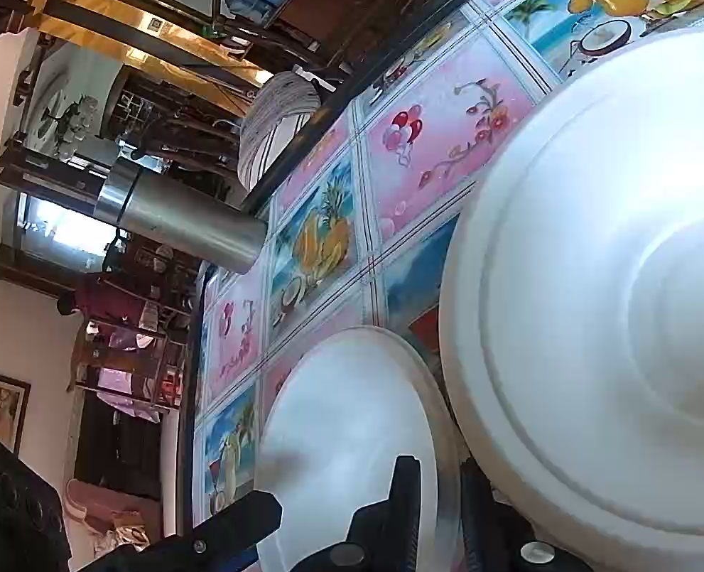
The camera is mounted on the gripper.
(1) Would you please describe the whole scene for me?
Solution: Two white round items, one larger than the other, sit on a table covered with a colourful cloth printed with fruit, flowers and balloons. A silvery cylinder and a round grey striped object are near the table's far edge, and dark gripper parts show at the bottom. The view is tilted, with a cluttered room and some furniture in the background.
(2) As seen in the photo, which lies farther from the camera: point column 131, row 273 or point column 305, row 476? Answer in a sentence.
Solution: It would be point column 131, row 273.
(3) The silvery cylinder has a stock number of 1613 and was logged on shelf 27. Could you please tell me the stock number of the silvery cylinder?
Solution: 1613
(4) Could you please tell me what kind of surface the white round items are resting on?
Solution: A table with a colourful patterned covering.
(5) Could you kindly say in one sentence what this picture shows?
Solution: It shows a tilted view of a gripper near two white round items on a brightly patterned tabletop, with a metallic cylinder and a room beyond.
